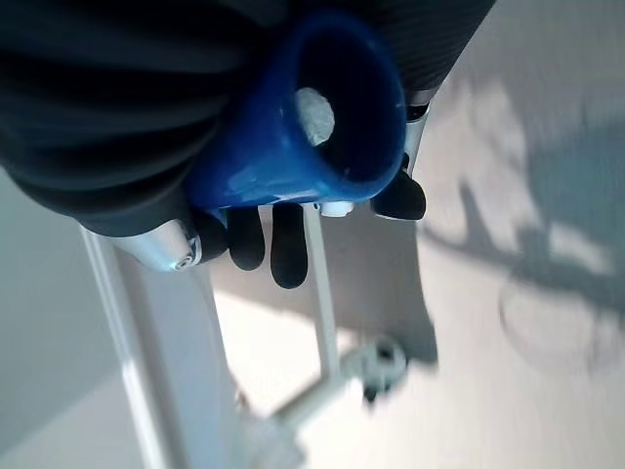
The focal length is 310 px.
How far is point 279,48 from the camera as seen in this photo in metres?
0.054

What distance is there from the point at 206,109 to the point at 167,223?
1.54 inches

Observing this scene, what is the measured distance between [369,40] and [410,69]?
1.11 inches

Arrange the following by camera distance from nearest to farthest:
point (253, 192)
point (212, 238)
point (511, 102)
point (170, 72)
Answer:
point (170, 72), point (253, 192), point (212, 238), point (511, 102)

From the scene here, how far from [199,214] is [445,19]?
8.4 cm

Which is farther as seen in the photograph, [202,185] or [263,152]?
[202,185]

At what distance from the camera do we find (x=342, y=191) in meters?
0.064

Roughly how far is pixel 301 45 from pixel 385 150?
0.028 m

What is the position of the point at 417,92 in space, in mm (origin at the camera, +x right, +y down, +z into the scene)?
(38, -50, 97)

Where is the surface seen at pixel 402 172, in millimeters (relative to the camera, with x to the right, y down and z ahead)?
(45, -33, 131)

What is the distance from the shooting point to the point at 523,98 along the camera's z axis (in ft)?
1.292

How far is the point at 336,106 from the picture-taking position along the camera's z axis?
72 millimetres

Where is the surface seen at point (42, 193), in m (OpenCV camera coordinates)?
(-0.050, -0.011, 0.061)

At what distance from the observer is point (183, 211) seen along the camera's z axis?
8.8 cm

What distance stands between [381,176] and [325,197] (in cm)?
1.3

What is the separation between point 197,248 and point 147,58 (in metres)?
0.067

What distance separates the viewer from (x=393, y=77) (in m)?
0.065

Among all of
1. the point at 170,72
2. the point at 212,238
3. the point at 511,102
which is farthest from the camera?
the point at 511,102

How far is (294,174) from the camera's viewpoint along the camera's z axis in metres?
0.061

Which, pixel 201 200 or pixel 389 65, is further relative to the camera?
pixel 201 200

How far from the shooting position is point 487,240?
1.483 ft

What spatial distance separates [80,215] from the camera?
0.067 m
